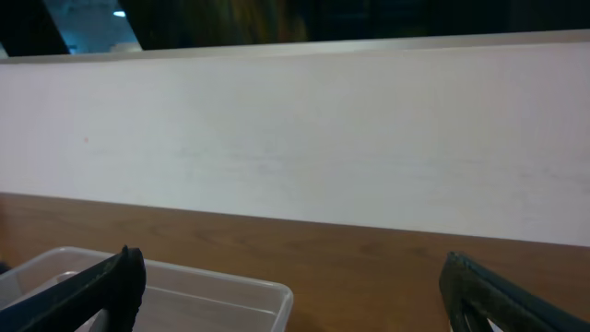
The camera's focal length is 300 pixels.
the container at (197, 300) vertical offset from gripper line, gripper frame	20.4 centimeters down
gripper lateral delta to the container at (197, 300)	10.7 centimeters left
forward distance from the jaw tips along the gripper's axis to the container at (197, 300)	16.7 centimeters
